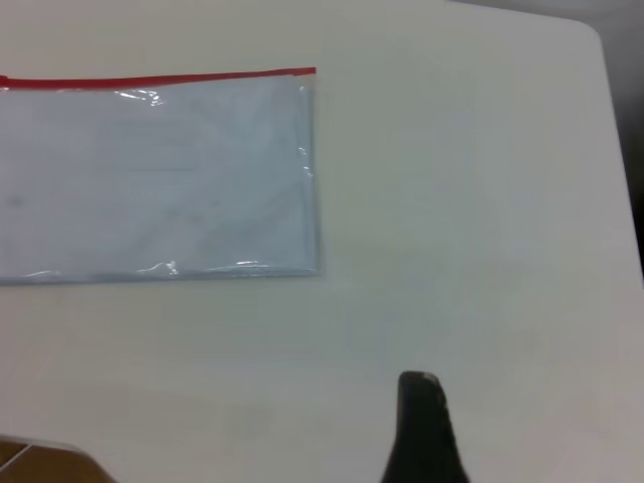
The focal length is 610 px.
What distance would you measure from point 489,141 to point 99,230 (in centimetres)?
38.3

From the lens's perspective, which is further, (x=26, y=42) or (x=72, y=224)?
(x=26, y=42)

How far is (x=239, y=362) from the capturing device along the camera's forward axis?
0.483 meters

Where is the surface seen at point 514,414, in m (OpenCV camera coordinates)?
(0.153, 0.130, 0.478)

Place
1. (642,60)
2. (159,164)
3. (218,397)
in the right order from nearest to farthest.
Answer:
1. (218,397)
2. (159,164)
3. (642,60)

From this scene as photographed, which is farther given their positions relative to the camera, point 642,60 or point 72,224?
point 642,60

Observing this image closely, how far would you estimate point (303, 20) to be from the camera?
27.10 inches

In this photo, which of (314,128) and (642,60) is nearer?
(314,128)

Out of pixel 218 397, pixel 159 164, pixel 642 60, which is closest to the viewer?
pixel 218 397

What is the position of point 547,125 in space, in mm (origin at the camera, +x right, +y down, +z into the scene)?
(238, -125, 634)

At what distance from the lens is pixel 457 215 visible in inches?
22.40

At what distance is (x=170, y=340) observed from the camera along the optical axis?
0.488m

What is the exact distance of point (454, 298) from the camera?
525 mm

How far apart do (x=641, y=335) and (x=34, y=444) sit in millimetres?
486

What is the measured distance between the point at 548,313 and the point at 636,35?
472mm

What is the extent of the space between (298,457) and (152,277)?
0.191m

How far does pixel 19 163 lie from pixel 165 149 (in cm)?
13.0

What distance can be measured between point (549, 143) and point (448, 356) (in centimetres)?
26.3

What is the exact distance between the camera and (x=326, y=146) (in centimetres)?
59.9

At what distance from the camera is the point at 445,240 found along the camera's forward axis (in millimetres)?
554

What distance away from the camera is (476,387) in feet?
1.595

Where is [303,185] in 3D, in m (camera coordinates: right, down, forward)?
(-0.012, -0.057, 0.574)

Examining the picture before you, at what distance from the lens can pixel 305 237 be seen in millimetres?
545
